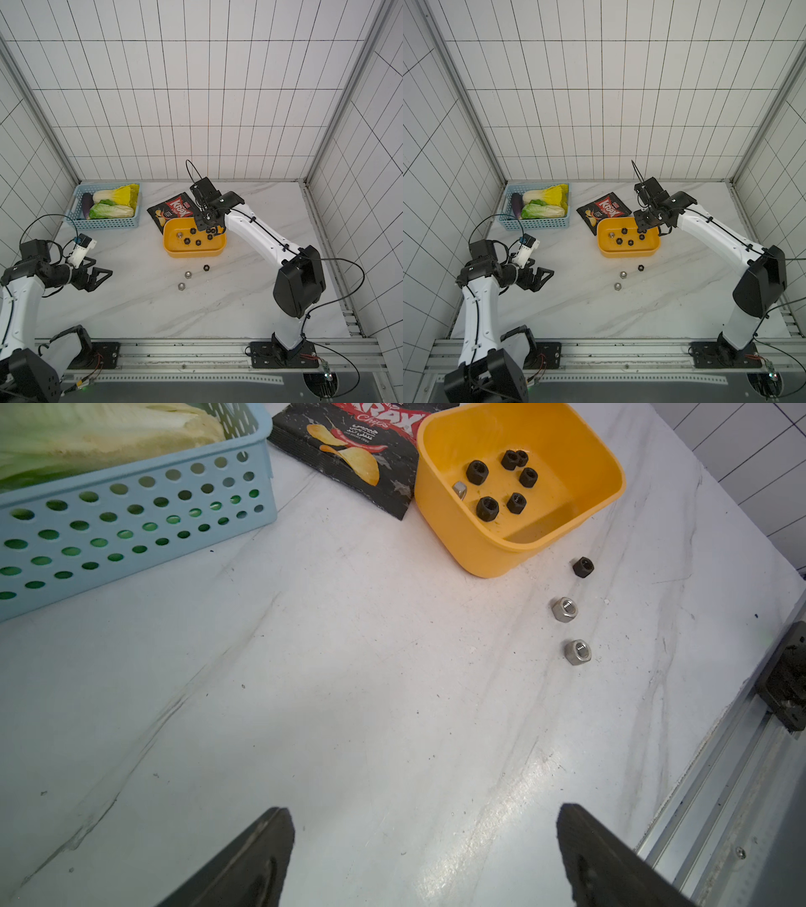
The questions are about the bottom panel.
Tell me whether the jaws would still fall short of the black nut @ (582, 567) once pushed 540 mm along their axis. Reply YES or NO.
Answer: NO
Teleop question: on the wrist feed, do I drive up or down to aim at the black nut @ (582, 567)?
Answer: up
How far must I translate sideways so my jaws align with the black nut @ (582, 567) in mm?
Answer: 205 right
